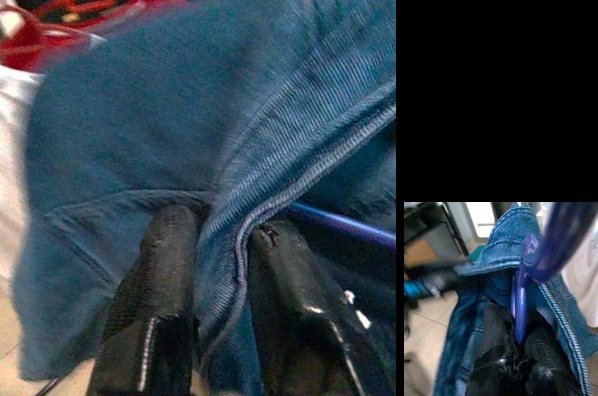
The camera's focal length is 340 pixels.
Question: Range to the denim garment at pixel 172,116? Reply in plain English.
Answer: 101 millimeters.

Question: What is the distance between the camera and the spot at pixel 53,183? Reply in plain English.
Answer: About 118 millimeters.

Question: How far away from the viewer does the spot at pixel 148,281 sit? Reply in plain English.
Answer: Maybe 66 millimeters.

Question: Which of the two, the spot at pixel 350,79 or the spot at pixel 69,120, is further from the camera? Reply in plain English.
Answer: The spot at pixel 69,120, it's more distant.

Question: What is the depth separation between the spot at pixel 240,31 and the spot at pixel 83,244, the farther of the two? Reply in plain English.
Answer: That's about 39 millimeters.

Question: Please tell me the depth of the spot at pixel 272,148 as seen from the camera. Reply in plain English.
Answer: It's roughly 84 millimeters from the lens.

